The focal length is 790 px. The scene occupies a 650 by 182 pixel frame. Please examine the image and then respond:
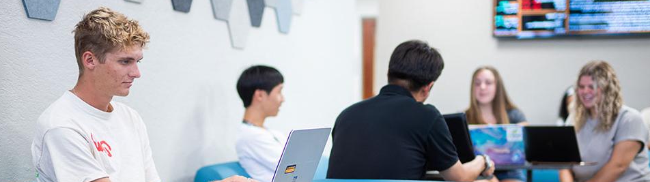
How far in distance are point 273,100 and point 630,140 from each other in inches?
67.6

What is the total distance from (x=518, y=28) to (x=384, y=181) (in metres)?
3.47

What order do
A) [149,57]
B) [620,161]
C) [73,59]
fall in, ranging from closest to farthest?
1. [73,59]
2. [149,57]
3. [620,161]

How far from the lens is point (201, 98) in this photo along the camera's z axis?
11.5 feet

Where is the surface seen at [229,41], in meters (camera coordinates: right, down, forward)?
(-0.45, -0.24, 3.71)

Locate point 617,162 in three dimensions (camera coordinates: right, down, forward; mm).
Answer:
(1402, 344, 3792)

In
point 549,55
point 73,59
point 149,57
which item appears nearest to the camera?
point 73,59

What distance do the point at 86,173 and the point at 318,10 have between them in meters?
2.86

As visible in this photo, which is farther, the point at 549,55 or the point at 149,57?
the point at 549,55

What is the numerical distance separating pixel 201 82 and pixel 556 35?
329cm

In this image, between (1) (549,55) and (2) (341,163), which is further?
(1) (549,55)

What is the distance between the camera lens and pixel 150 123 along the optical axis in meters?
3.12

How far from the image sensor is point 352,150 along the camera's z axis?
2.94 meters

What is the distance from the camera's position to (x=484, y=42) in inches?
240

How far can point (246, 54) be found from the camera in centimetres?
389

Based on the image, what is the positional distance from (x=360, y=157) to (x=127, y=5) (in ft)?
3.39

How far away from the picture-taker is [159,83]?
3.15 metres

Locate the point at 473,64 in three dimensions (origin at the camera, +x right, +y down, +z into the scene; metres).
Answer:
(1.15, -0.21, 6.13)

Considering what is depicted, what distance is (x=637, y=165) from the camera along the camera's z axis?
3862mm

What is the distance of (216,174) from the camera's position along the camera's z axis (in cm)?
328

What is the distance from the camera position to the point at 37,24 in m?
2.42

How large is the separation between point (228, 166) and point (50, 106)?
54.7 inches

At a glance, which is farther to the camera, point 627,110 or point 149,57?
point 627,110
